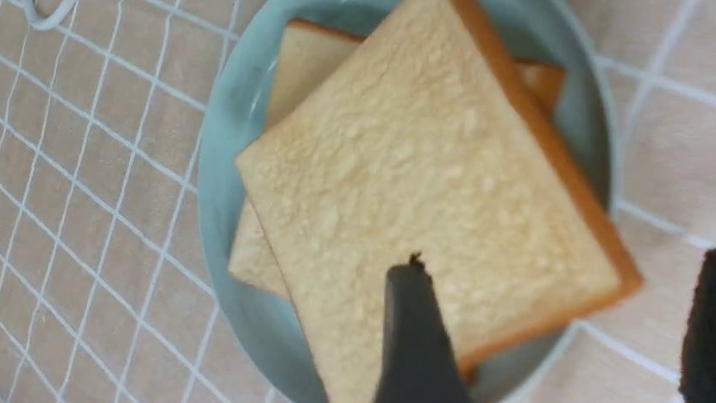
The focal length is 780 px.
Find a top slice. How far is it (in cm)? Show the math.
Location: (420, 186)
Edges: (345, 60), (491, 353)
Size in the image = sqrt((491 - 345)**2 + (353 - 60)**2) = 327 px
Physical size ~ 11.0 cm
Depth = focal length * physical size / size in the image = 780 * 11.0 / 327 = 26.2 cm
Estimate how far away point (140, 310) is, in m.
0.434
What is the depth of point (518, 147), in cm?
23.2
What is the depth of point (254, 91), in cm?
36.2
